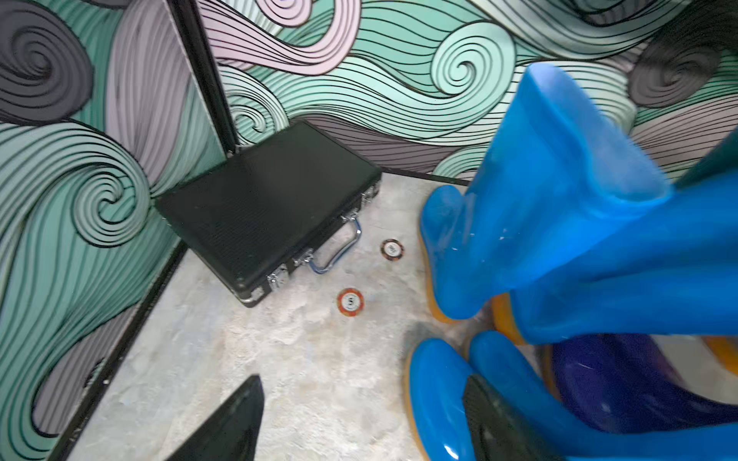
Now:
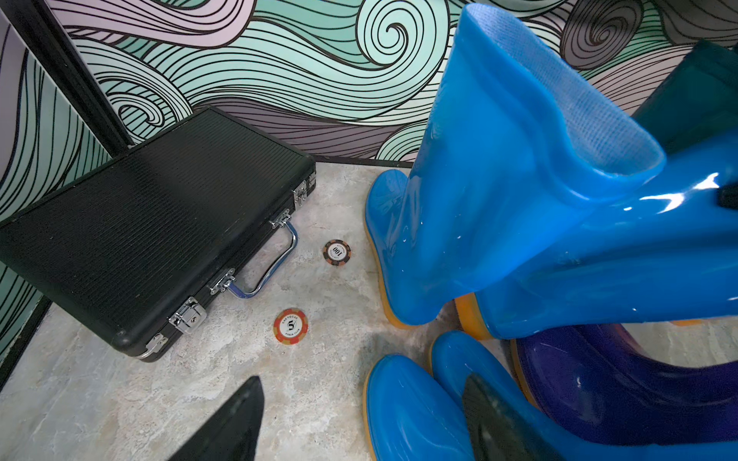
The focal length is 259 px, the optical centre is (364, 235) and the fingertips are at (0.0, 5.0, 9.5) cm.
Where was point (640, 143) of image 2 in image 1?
[654, 179]
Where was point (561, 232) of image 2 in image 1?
[582, 244]
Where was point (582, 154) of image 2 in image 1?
[604, 186]
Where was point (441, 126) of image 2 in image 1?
[498, 155]
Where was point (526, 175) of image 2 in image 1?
[560, 198]
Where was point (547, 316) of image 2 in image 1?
[571, 324]
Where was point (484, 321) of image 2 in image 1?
[519, 326]
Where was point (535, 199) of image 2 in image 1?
[565, 217]
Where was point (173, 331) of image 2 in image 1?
[267, 287]
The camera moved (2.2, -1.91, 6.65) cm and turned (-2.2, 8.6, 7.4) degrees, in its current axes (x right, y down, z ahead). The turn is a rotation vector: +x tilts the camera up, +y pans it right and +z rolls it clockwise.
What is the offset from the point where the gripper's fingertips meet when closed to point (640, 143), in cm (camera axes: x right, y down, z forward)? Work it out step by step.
Match in image 1: (654, 179)
Lens distortion: small
With the camera's turn undone = (654, 179) rotated by (2.2, -8.6, -7.4) degrees = (572, 147)
Parallax in x = 572 - 640 = -68 px
Pixels from centre = 572 - 364 = 208 px
Depth = (focal length * move right - pixels from centre * move ahead) / parallax = (259 * 2.2 - 208 * 6.65) / (-68) = (569.8 - 1383.2) / (-68) = -813.4 / (-68) = 12.0 cm
Right of the camera ≈ 12.8 cm
Down from the camera ≈ -4.0 cm
Offset = (right, down, depth) - fingertips = (12.8, -4.0, 12.0) - (0.0, 5.0, 9.5) = (12.8, -9.0, 2.5) cm
Would the fingertips close on that exact spot? no
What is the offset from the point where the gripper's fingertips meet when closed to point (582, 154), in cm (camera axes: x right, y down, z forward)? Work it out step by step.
Match in image 1: (604, 186)
Lens distortion: small
With the camera's turn undone = (604, 186) rotated by (2.2, -8.6, -7.4) degrees = (534, 157)
Parallax in x = 534 - 582 = -48 px
Pixels from centre = 534 - 364 = 170 px
Depth = (focal length * move right - pixels from centre * move ahead) / parallax = (259 * 2.2 - 170 * 6.65) / (-48) = (569.8 - 1130.5) / (-48) = -560.7 / (-48) = 11.7 cm
Right of the camera ≈ 9.9 cm
Down from the camera ≈ -3.5 cm
Offset = (right, down, depth) - fingertips = (9.9, -3.5, 11.7) - (0.0, 5.0, 9.5) = (9.9, -8.5, 2.2) cm
Would the fingertips close on that exact spot? no
